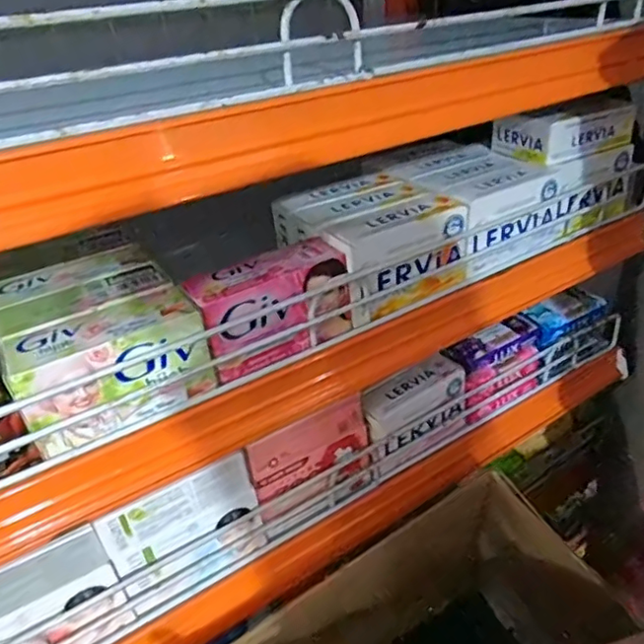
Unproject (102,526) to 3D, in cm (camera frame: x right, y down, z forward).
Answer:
(-12.5, 11.7, 33.9)

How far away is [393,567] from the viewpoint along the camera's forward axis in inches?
18.46

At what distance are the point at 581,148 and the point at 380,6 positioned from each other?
0.37 m

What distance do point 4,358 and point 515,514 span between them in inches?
14.20

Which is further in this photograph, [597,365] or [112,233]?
[597,365]

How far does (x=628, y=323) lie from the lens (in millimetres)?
578

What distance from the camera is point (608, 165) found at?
44.4 cm

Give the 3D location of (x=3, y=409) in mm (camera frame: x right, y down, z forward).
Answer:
(-147, 41, 277)

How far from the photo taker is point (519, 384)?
0.50 m

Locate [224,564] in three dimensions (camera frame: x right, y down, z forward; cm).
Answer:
(-6.7, 16.9, 40.6)

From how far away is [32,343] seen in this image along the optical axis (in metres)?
0.29

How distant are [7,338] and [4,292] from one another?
0.182 feet

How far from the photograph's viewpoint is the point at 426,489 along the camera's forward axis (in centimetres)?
48.9

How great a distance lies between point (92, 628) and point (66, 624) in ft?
0.05

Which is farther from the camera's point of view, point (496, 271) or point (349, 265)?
point (496, 271)

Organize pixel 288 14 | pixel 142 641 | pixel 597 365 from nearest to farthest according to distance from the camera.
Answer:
pixel 288 14 → pixel 142 641 → pixel 597 365

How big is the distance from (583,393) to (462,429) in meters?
0.16

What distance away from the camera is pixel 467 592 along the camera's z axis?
48.3cm

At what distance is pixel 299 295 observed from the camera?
33.3cm

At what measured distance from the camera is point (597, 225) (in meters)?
0.46

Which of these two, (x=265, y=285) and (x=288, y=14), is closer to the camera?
(x=288, y=14)

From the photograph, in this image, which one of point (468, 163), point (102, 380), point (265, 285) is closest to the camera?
point (102, 380)

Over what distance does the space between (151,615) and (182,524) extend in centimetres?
6.8
